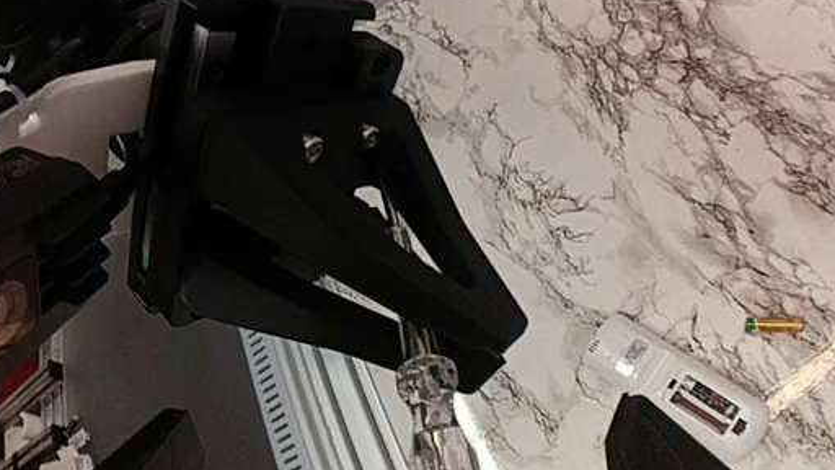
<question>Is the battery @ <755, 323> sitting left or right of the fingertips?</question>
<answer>Right, as far as I can tell.</answer>
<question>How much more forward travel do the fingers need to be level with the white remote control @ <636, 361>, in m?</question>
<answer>0.181m forward.</answer>
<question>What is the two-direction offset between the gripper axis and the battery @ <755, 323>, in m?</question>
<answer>It's 0.246m to the right and 0.156m down in the gripper's frame.</answer>
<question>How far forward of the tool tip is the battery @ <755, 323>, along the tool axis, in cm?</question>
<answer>17.2cm along the approach axis.</answer>
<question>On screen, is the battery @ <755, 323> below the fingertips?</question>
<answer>No.</answer>
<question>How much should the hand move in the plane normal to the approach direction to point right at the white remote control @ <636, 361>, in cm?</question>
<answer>Shift 16.3cm to the right and 18.7cm down.</answer>
